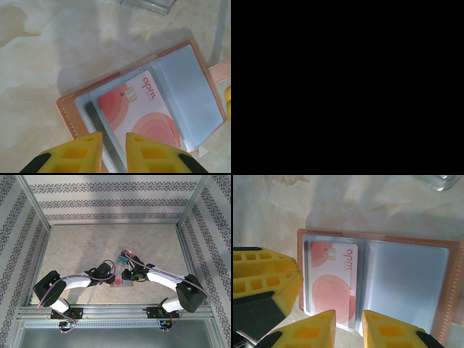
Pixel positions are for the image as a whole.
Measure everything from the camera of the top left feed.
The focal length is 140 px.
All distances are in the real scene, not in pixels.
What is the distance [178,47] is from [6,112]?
16.7 centimetres

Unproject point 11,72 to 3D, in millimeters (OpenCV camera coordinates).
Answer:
(-71, -11, 98)

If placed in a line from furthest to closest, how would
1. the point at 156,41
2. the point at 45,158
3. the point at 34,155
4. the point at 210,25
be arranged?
the point at 210,25 > the point at 156,41 > the point at 34,155 > the point at 45,158

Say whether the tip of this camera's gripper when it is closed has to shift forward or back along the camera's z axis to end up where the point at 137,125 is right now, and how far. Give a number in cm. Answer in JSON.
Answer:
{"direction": "forward", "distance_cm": 2.2}

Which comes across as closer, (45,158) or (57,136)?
(45,158)

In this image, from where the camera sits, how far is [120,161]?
0.108 m

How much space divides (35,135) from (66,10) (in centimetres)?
10.0

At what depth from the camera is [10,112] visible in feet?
0.314

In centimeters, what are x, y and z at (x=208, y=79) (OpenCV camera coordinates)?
(11.3, -0.9, 16.5)

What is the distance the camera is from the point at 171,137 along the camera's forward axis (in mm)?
126

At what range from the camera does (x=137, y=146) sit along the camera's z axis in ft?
0.233

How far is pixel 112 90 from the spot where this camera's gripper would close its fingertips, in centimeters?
3.7

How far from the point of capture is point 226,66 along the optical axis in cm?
17.7

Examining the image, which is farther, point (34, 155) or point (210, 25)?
point (210, 25)

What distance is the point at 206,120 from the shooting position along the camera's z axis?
151 mm

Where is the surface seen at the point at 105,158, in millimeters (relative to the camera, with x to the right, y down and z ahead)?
(-5, 52, 103)

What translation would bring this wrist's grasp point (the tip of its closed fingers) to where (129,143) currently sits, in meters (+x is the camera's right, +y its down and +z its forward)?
(0.008, -0.004, -0.017)

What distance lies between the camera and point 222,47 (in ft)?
0.603

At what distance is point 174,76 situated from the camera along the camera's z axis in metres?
0.142

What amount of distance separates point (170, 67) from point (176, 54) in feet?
0.066

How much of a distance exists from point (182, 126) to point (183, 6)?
138 millimetres

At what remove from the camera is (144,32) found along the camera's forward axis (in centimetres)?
14.2

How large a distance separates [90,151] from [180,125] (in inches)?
4.08

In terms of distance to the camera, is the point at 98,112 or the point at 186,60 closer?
the point at 98,112

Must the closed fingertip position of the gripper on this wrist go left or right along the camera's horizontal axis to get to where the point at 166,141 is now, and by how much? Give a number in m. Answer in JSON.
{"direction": "right", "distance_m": 0.045}

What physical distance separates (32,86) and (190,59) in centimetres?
15.6

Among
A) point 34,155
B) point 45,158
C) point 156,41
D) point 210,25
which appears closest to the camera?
point 45,158
